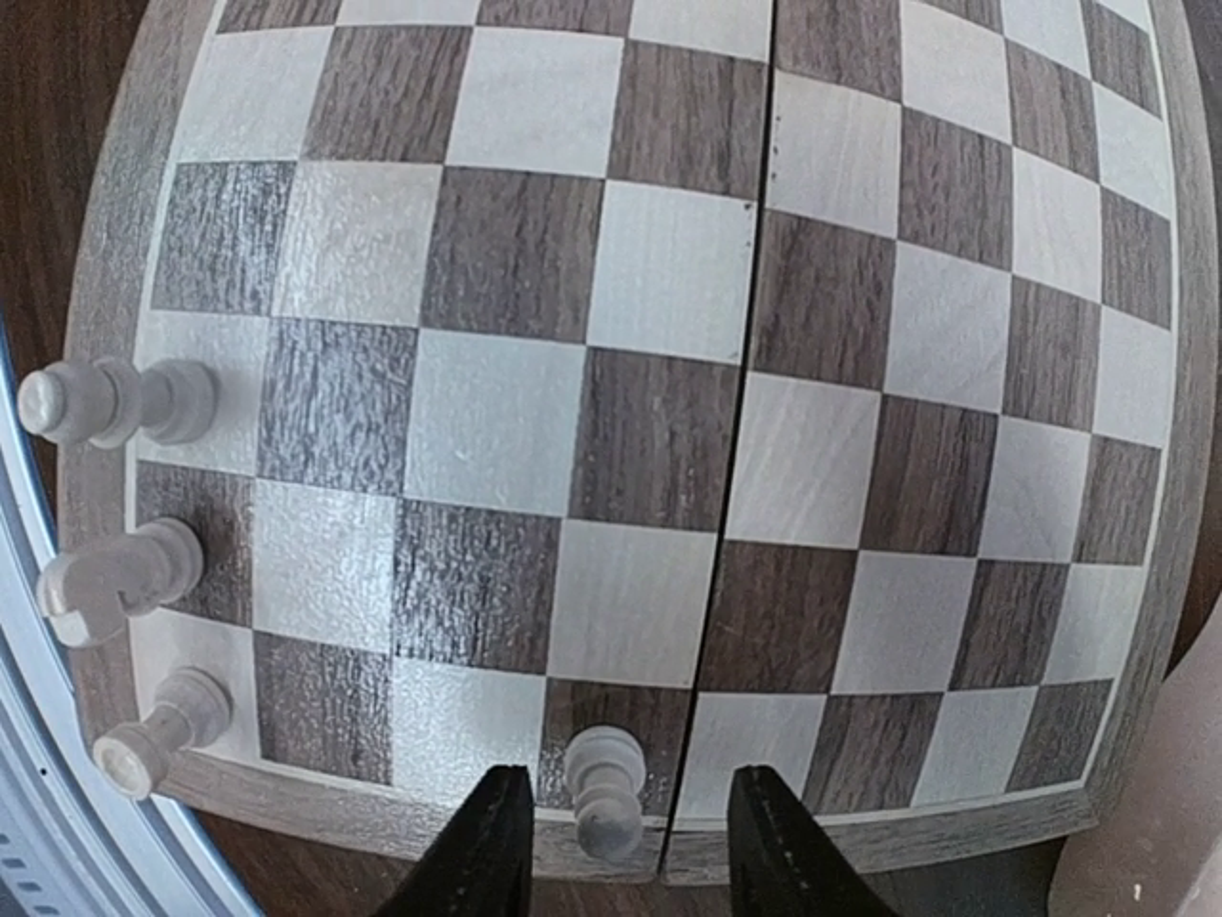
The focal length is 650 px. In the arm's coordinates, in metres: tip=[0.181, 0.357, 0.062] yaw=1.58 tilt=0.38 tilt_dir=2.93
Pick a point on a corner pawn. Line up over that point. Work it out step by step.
Corner pawn: at (96, 402)
Where the gripper would land: (631, 800)
Gap right in the image ≈ -0.078 m
Gap up in the image ≈ 0.064 m
Image right, in the arm's axes = (cos(yaw), sin(yaw)) = (cos(1.58), sin(1.58)) = (-0.009, 1.000)
Image up, in the arm's axes = (-sin(yaw), cos(yaw)) = (-1.000, -0.009)
Move = gap right × image right + gap up × image up = -0.078 × (-0.009, 1.000) + 0.064 × (-1.000, -0.009) = (-0.063, -0.079) m
Goal = tip + move = (0.181, 0.357) + (-0.063, -0.079) = (0.118, 0.278) m
Distance to move = √((-0.063)² + (-0.079)²) = 0.101 m
Lined up already (within 0.02 m)? 0.101 ≥ 0.02, so no
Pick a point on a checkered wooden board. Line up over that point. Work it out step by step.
Checkered wooden board: at (472, 266)
Where the gripper would land: (631, 800)
Gap right in the image ≈ -0.024 m
Gap up in the image ≈ 0.086 m
Image right, in the arm's axes = (cos(yaw), sin(yaw)) = (cos(1.58), sin(1.58)) = (-0.009, 1.000)
Image up, in the arm's axes = (-sin(yaw), cos(yaw)) = (-1.000, -0.009)
Move = gap right × image right + gap up × image up = -0.024 × (-0.009, 1.000) + 0.086 × (-1.000, -0.009) = (-0.086, -0.025) m
Goal = tip + move = (0.181, 0.357) + (-0.086, -0.025) = (0.095, 0.332) m
Distance to move = √((-0.086)² + (-0.025)²) = 0.090 m
Lined up already (within 0.02 m)? 0.090 ≥ 0.02, so no
